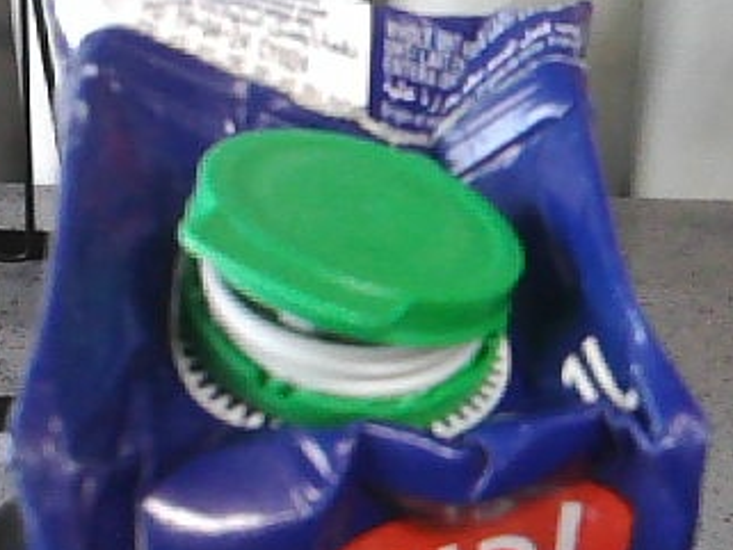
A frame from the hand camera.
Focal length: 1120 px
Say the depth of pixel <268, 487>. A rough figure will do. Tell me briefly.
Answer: The distance between the lens and pixel <268, 487> is 0.08 m.
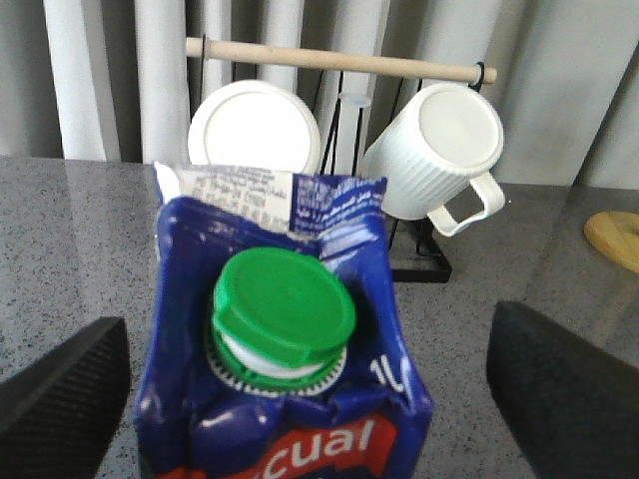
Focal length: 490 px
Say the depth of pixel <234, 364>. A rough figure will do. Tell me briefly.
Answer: The distance between the lens and pixel <234, 364> is 0.10 m.
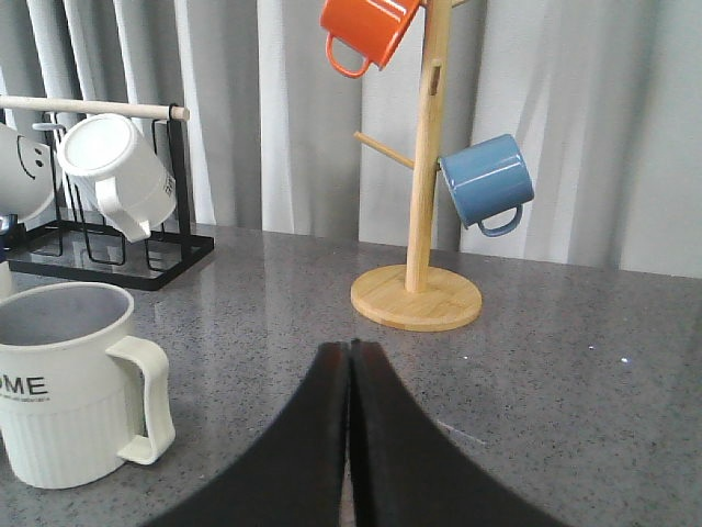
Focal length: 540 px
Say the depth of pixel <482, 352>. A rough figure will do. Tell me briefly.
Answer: The distance between the lens and pixel <482, 352> is 0.47 m.
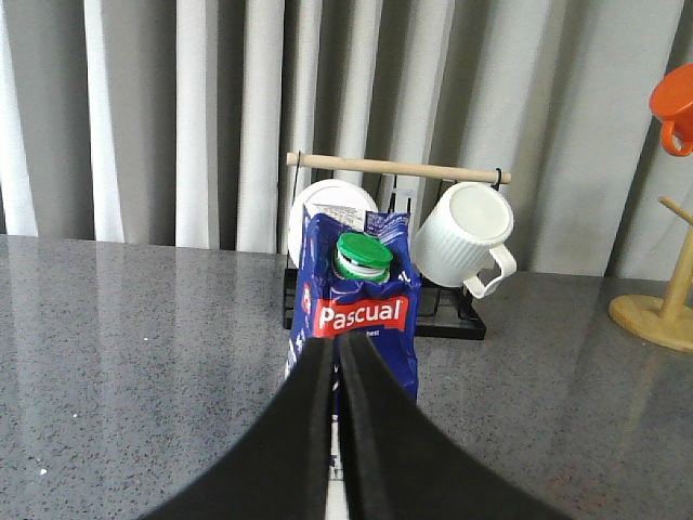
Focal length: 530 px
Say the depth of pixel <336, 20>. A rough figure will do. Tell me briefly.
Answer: The distance between the lens and pixel <336, 20> is 0.68 m.
